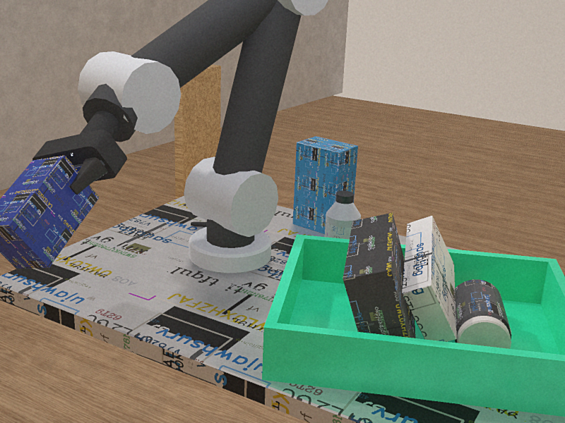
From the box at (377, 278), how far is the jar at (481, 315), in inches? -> About 6.6 inches
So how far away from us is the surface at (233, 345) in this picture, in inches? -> About 38.1 inches
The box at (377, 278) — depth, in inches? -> About 33.7 inches
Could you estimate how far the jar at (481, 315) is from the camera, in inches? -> About 36.4 inches
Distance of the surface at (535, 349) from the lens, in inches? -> About 38.6 inches
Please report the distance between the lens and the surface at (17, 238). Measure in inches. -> About 34.1 inches
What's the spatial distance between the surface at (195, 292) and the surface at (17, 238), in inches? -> About 12.5 inches
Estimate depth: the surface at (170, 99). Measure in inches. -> About 42.5 inches
